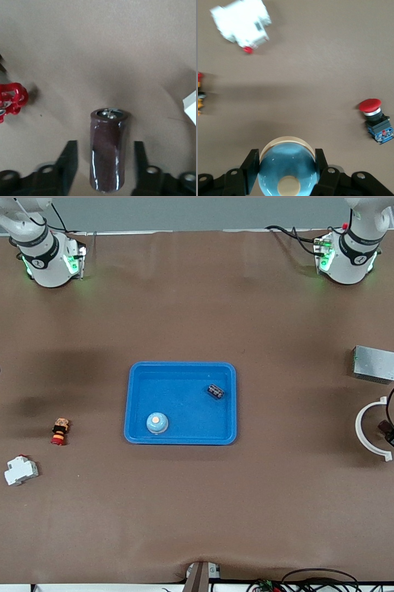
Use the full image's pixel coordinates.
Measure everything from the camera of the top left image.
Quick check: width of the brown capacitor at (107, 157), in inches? 1.0 inches
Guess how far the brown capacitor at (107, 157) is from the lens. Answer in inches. 6.3 inches
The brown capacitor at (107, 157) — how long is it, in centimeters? 6.5 centimeters
